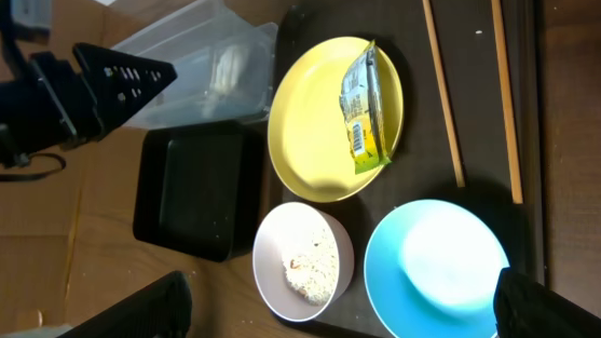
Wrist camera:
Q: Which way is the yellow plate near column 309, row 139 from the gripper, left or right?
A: From what I can see, left.
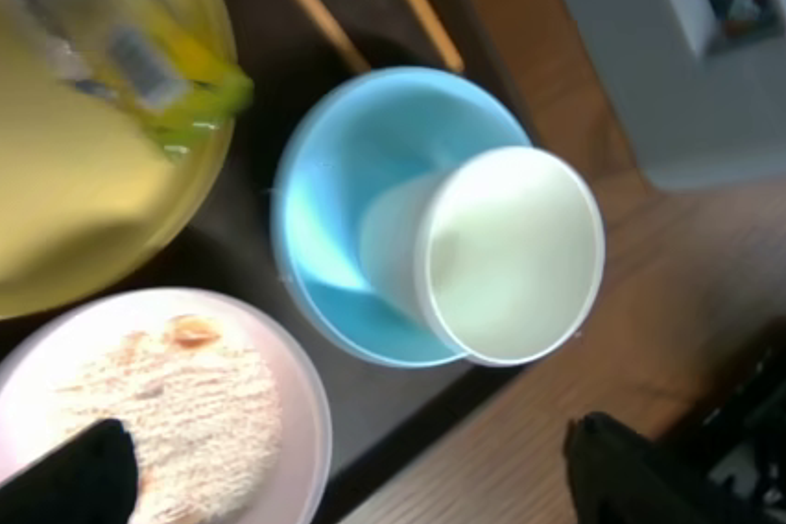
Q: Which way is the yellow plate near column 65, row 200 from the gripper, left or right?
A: From what I can see, left.
